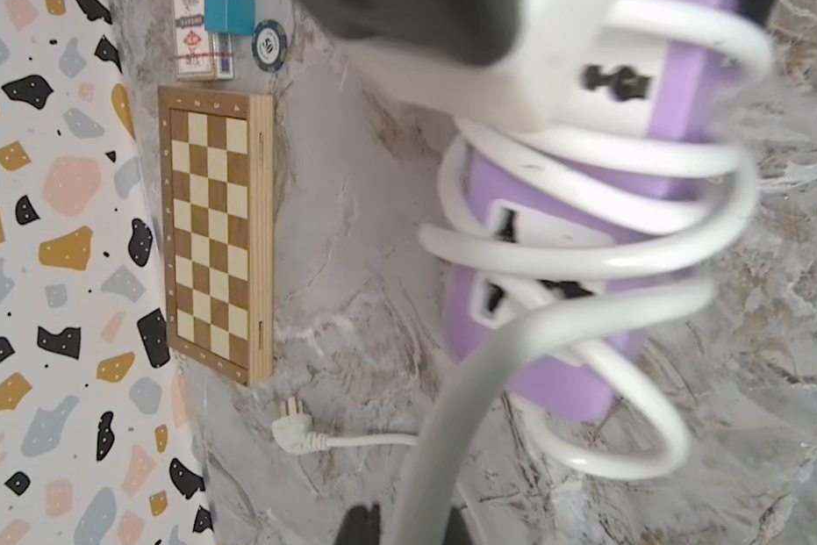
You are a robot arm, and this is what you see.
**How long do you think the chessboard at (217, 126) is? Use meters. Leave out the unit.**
0.235

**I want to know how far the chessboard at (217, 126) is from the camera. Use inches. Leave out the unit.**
19.6

